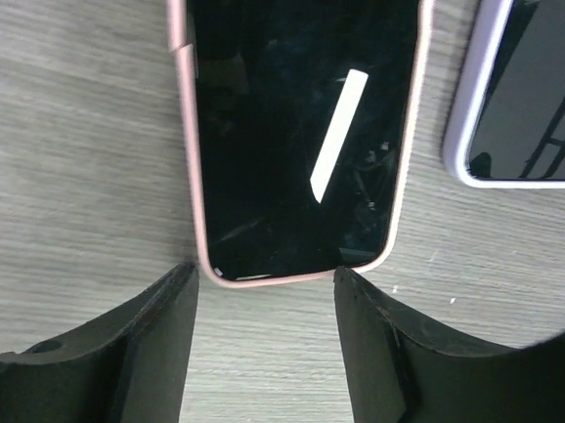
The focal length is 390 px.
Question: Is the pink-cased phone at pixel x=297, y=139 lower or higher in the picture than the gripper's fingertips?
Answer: Higher

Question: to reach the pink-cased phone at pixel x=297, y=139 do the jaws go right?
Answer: Yes

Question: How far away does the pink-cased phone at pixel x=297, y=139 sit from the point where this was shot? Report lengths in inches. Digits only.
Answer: 5.0

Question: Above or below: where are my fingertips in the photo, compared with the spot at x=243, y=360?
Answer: Above

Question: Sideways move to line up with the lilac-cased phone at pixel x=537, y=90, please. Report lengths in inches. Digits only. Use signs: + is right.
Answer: 3.8

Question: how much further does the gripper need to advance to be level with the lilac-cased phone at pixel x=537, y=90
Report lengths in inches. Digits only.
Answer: 1.6

